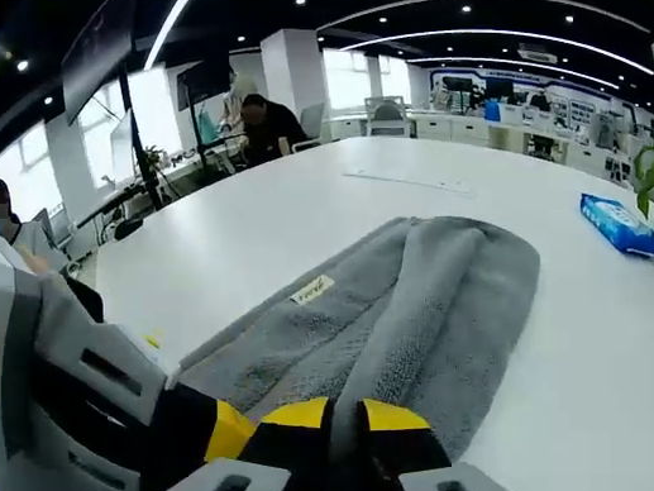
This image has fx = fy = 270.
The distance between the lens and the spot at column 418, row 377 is 12 cm.
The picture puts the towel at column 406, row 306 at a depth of 16 cm.
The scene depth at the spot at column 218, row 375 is 15 cm.
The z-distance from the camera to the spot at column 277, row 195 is 55 cm.
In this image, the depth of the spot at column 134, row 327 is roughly 24 cm.
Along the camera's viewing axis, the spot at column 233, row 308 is 24 cm out.
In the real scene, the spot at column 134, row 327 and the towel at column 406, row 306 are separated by 29 cm, point to point.
